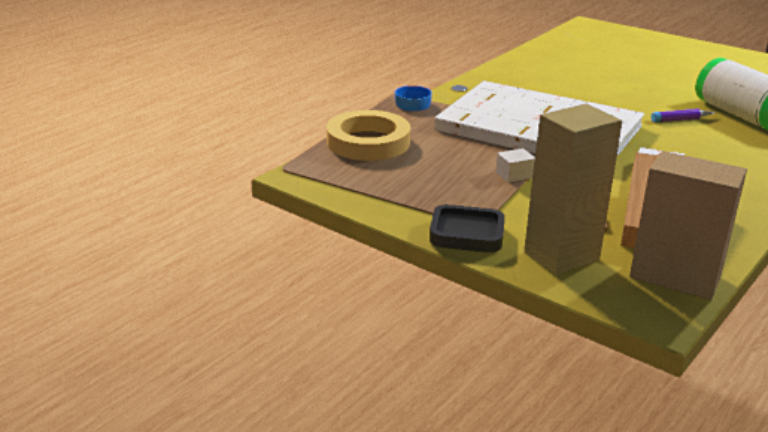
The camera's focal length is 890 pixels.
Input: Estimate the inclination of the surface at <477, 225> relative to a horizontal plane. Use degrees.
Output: 0 degrees
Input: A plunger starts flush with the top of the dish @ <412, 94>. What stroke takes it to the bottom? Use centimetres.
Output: 2 centimetres
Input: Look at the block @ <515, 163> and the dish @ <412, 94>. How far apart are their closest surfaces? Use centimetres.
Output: 21 centimetres
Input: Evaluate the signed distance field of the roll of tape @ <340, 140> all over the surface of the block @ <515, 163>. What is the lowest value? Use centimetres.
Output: 13 centimetres
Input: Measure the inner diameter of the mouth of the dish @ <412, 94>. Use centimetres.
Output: 5 centimetres
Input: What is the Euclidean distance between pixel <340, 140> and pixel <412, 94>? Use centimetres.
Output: 23 centimetres
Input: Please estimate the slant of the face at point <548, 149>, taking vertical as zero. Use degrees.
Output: 0 degrees
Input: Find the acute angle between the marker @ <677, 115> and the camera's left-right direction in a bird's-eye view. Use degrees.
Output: 12 degrees
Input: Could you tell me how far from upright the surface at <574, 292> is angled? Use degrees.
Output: 90 degrees
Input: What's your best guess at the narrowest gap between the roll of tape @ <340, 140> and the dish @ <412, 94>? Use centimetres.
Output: 7 centimetres
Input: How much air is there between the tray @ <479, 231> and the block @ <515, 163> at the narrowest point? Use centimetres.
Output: 10 centimetres
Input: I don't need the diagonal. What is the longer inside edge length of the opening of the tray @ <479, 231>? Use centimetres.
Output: 7 centimetres
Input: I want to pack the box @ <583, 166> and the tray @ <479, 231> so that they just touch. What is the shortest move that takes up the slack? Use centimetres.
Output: 2 centimetres
